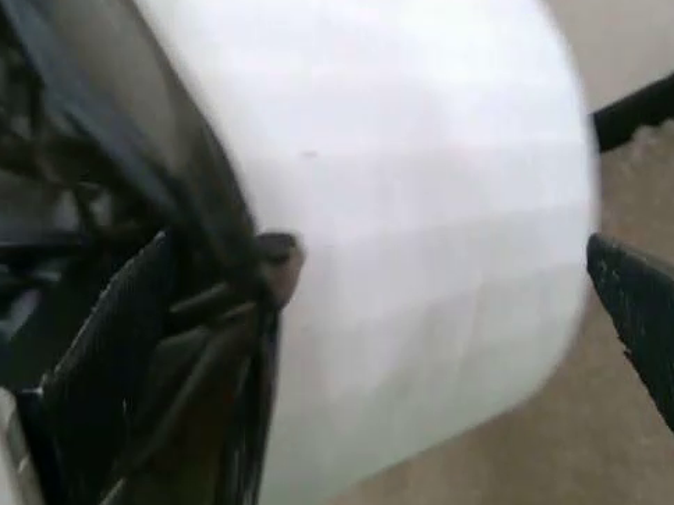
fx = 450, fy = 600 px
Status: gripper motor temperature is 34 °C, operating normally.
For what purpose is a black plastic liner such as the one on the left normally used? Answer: Collecting rubbish
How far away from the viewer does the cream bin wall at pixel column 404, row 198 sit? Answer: 15 cm.
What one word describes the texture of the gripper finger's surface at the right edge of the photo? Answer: Ridged
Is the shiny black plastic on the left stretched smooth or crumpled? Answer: The black plastic is crumpled.
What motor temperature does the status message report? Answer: 34 °C
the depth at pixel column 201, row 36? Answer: 13 cm.
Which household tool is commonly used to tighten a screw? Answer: A screwdriver
